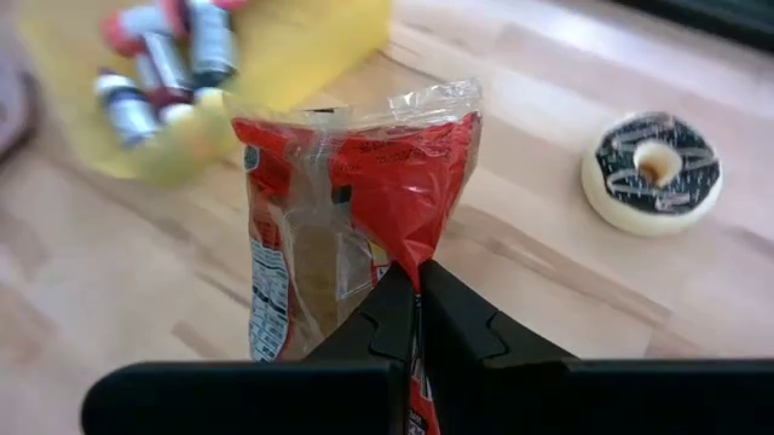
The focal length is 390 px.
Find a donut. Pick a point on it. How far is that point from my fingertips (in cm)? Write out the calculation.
Where the fingertips would meet: at (422, 282), depth ≈ 10.9 cm
Donut: at (651, 174), depth ≈ 25.6 cm
Forward = object depth - fingertip depth = 25.6 - 10.9 = 14.7 cm
Right of the fingertips ≈ 16.6 cm
Down from the fingertips ≈ -4.5 cm
Straight-line distance = √(forward² + right² + down²) = √(14.7² + 16.6² + (-4.5)²) = 22.6 cm
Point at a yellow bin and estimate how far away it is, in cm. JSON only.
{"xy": [305, 38], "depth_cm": 27.8}
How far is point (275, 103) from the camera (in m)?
0.319
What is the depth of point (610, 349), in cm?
25.0
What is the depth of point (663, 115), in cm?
26.3
